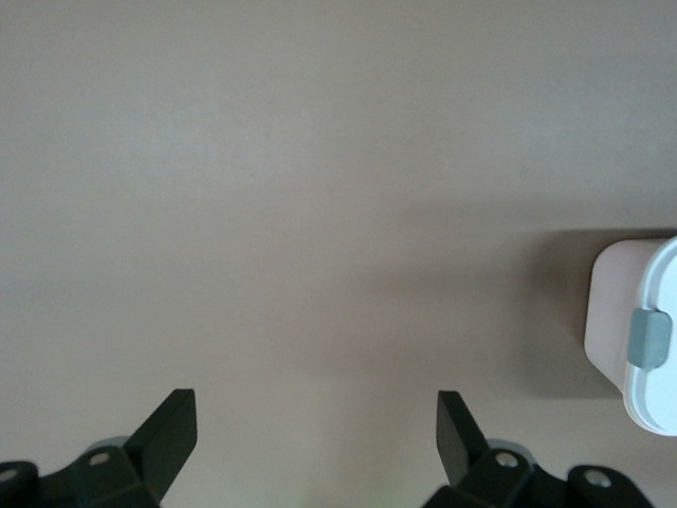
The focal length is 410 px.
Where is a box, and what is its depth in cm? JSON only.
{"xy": [651, 339], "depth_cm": 43.4}
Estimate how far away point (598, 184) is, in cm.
55.2
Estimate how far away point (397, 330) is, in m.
0.594
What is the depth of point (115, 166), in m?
0.550
